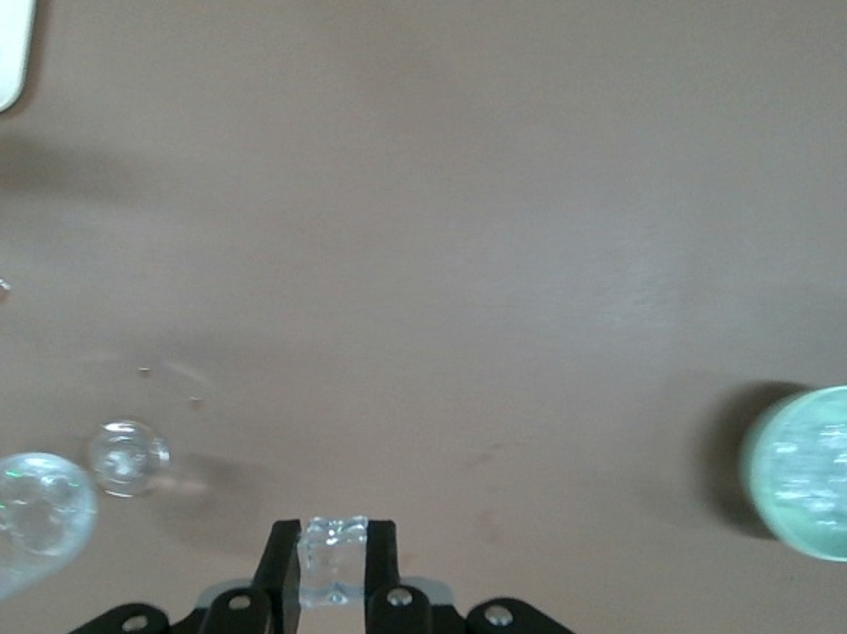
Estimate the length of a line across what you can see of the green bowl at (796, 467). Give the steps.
Actual span ≈ 11.8 cm
Opposite edges: (797, 396), (797, 548)
Span in pixels = 548 − 396 = 152 px
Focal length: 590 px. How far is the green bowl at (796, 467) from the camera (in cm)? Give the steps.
Depth = focal length × actual span ÷ span in pixels = 590 × 11.8 ÷ 152 = 45.8 cm
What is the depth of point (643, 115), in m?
0.480
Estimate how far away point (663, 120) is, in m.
0.480
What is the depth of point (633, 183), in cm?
48.3
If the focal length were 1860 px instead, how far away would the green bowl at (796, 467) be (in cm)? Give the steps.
Depth = focal length × actual span ÷ span in pixels = 1860 × 11.8 ÷ 152 = 144.4 cm
